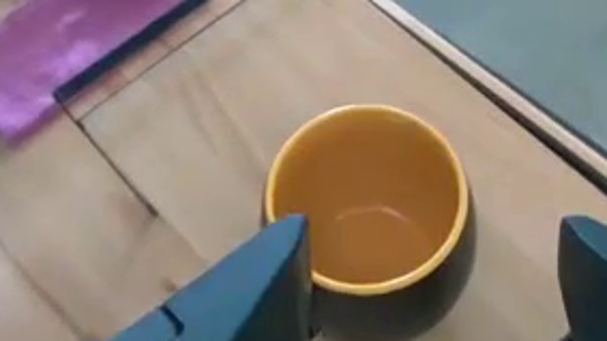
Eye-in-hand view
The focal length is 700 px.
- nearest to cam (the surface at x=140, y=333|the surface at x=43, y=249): surface at x=140, y=333
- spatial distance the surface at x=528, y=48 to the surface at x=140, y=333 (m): 1.672
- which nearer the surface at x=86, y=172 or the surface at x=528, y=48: surface at x=86, y=172
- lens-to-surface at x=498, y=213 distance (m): 0.398
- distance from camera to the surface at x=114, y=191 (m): 0.606
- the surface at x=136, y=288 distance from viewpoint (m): 0.567
